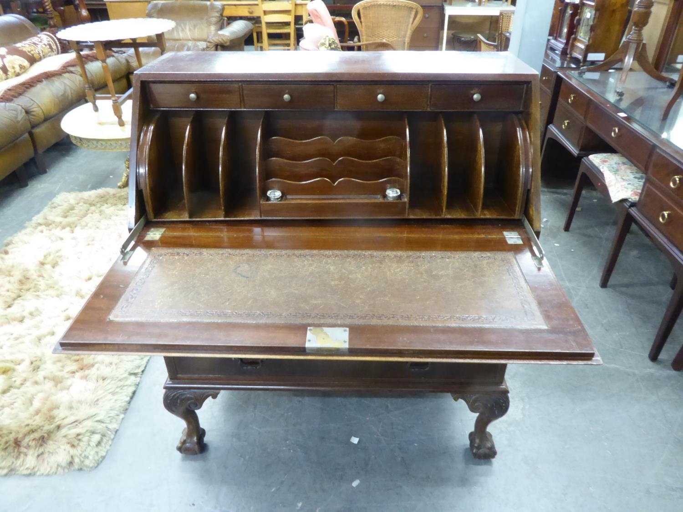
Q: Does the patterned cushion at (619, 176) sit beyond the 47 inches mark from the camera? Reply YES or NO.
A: YES
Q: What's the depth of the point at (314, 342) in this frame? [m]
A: 1.522
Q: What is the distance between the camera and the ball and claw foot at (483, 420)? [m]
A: 1.927
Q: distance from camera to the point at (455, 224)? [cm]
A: 194.5
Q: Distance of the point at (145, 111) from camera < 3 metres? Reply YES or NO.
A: YES
